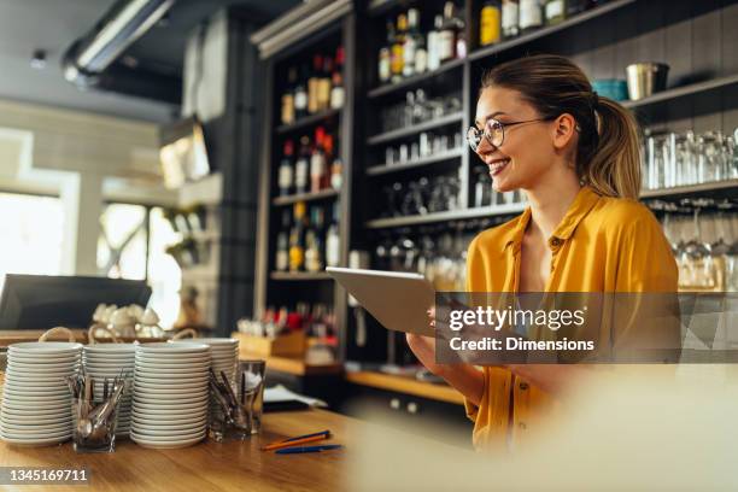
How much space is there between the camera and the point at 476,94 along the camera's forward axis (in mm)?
2754

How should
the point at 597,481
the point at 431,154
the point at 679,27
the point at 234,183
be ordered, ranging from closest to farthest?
the point at 597,481
the point at 679,27
the point at 431,154
the point at 234,183

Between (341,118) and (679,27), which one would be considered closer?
(679,27)

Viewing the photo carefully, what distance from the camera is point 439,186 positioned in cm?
300

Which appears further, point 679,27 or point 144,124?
point 144,124

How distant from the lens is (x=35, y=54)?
5461mm

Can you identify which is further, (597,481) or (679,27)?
(679,27)

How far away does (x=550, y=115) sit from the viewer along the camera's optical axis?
1.29 m

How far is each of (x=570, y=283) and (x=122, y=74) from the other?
5.11 m

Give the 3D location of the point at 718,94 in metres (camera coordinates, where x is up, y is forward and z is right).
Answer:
(0.46, 2.09, 1.06)

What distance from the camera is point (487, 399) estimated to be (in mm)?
1312

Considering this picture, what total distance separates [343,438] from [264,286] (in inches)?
108

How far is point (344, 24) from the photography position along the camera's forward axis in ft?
11.2

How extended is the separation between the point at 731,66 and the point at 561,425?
60.6 inches

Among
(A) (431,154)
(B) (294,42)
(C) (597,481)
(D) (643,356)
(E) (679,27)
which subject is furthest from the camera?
(B) (294,42)

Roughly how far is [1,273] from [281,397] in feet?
2.52

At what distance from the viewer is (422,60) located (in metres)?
3.06

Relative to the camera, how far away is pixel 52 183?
756 cm

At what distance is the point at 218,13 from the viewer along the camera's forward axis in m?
4.82

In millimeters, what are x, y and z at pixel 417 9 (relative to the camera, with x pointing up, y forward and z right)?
(1102, 3193, 227)

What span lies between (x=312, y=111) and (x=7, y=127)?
14.1ft

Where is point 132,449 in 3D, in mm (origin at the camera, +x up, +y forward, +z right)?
(-345, 1167, -403)

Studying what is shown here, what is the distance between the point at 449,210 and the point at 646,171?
0.91 m
